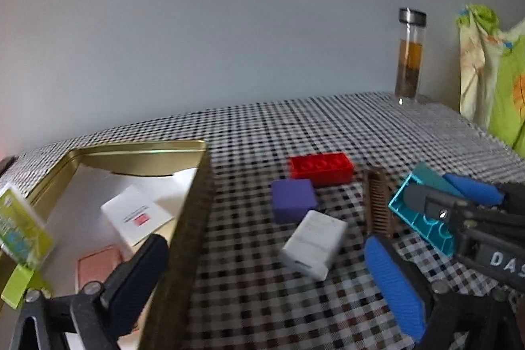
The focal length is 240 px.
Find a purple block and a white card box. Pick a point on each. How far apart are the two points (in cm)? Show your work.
Purple block: pixel (293, 200), depth ≈ 20.8 cm
White card box: pixel (135, 218), depth ≈ 17.2 cm
Offset across the image ≈ 12.8 cm
Depth offset = 20.8 - 17.2 = 3.6 cm
Straight-line distance = √(offset across the image² + depth offset²) = √(12.8² + 3.6²) = 13.3 cm
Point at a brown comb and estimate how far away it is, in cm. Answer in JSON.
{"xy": [377, 202], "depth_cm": 20.8}
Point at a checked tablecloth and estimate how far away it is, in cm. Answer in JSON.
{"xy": [273, 333], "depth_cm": 12.9}
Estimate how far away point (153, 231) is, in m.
0.161
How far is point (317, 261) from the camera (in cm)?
15.3
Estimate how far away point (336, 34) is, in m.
0.426
